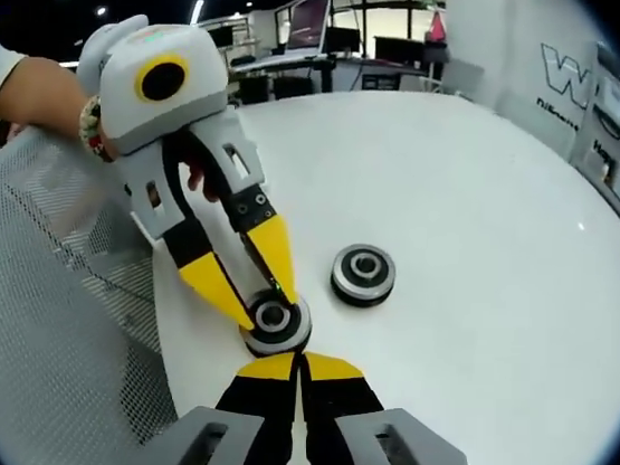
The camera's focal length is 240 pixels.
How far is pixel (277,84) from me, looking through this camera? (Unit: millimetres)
About 2373 mm from the camera.

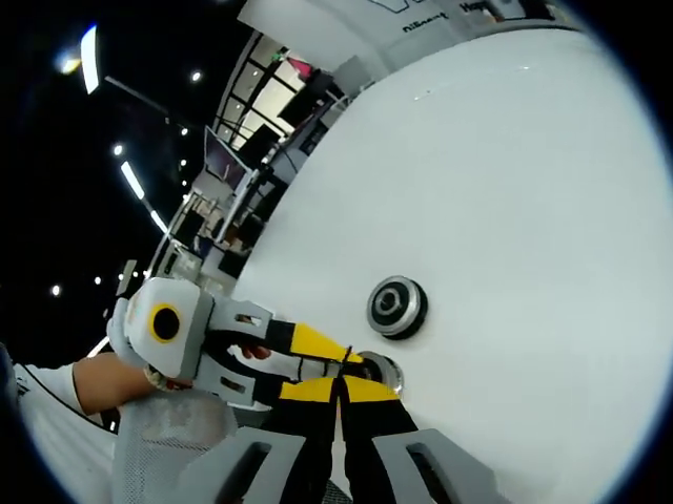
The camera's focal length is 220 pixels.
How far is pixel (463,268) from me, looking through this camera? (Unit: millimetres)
About 132 mm from the camera.

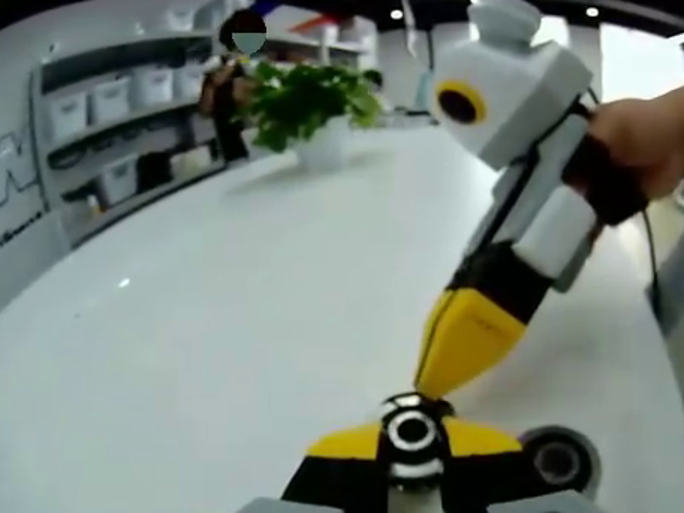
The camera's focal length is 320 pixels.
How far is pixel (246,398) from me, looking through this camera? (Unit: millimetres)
About 170 mm from the camera.

